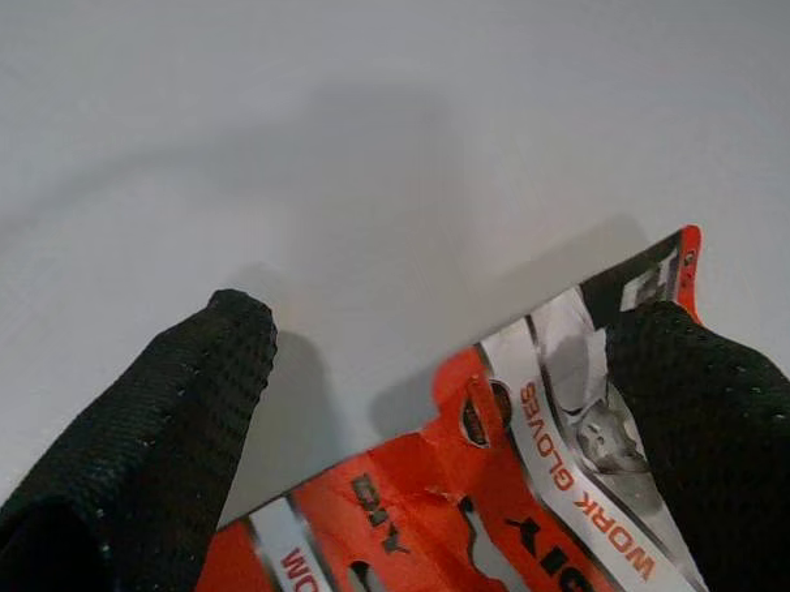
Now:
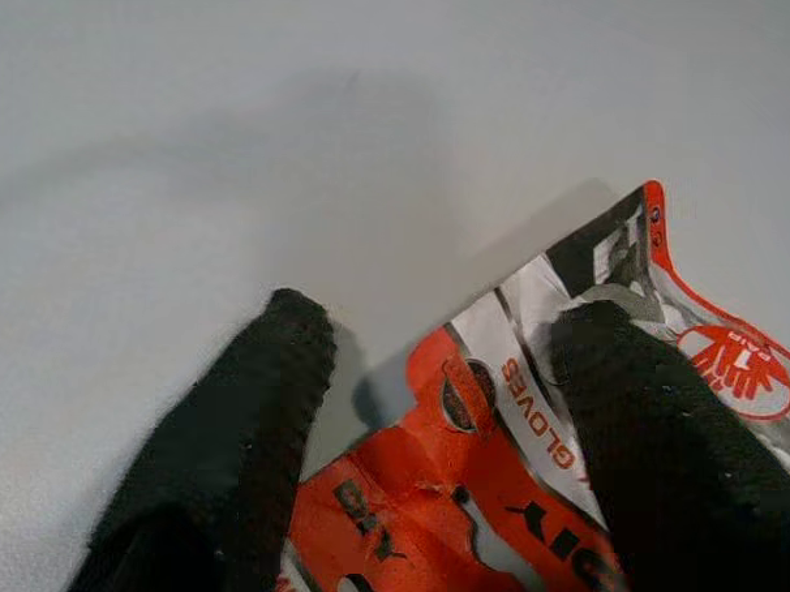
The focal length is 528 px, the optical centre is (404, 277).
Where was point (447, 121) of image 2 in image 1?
[534, 155]
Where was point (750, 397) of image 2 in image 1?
out of view
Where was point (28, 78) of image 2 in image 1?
[161, 102]
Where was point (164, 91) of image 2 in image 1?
[279, 117]
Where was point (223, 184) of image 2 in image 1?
[336, 207]
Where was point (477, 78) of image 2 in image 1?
[559, 114]
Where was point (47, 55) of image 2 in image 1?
[176, 80]
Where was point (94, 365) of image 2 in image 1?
hidden
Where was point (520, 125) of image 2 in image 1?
[601, 161]
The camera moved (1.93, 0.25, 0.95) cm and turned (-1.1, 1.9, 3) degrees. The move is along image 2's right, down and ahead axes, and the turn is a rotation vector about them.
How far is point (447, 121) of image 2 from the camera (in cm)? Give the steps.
Match in image 1: (534, 155)
Lens distortion: small
Corrected for the turn = (534, 155) rotated by (1.1, -1.9, -3) degrees = (509, 139)
Disparity in x = 509 - 447 = 62 px
Pixels from centre = 509 - 404 = 105 px
Depth = (focal length * move right - pixels from centre * move ahead) / disparity = (528 * 1.93 - 105 * 0.95) / 62 = (1019.04 - 99.75) / 62 = 919.29 / 62 = 14.8 cm
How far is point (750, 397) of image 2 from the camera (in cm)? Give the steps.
Match in image 1: out of view, so can't triangulate
Depth by eye: about 11.6 cm
